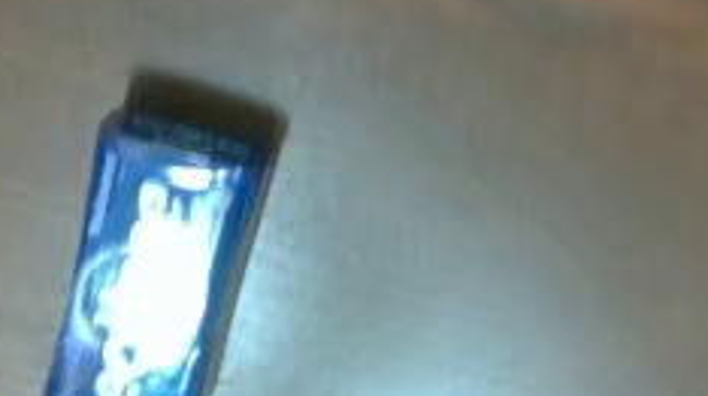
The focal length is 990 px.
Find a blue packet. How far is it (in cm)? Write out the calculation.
Location: (177, 173)
Endpoints: (79, 260), (231, 299)
Apparent span = sqrt((231 - 79)**2 + (299 - 260)**2) = 157 px
Actual span ~ 3.7 cm
Distance = focal length * actual span / apparent span = 990 * 3.7 / 157 = 23.3 cm
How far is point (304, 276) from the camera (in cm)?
25.6
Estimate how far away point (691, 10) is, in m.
0.228
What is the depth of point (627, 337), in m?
0.254
